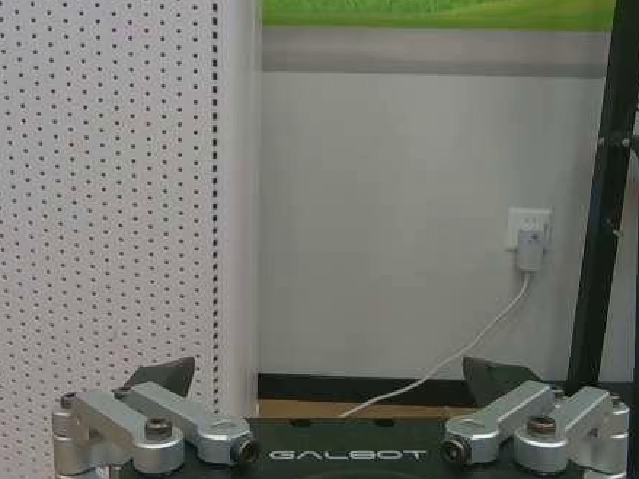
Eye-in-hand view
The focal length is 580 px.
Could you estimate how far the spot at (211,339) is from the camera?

665 mm, roughly.

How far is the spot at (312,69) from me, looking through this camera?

It's about 1109 mm away.

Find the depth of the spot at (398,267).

1194 mm.

